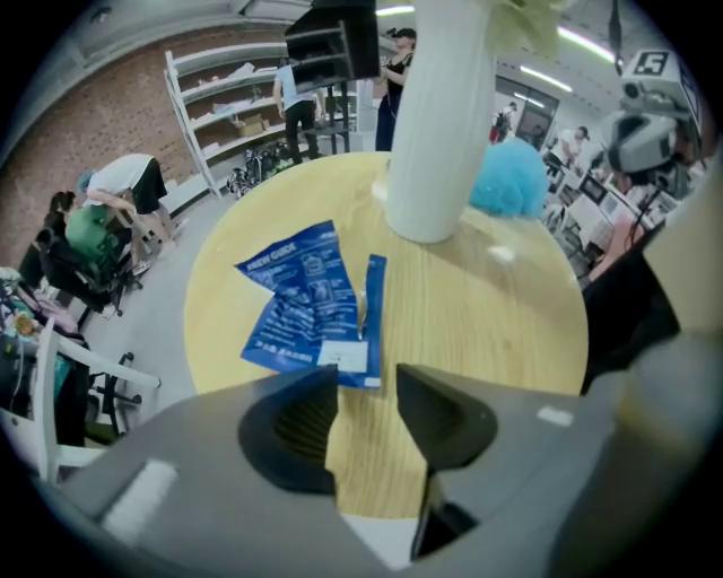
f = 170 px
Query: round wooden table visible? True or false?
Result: True.
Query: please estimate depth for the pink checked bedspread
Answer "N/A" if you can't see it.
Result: N/A
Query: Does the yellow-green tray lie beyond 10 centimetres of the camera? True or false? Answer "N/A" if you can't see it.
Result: N/A
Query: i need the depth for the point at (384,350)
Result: Approximately 12.5 centimetres.
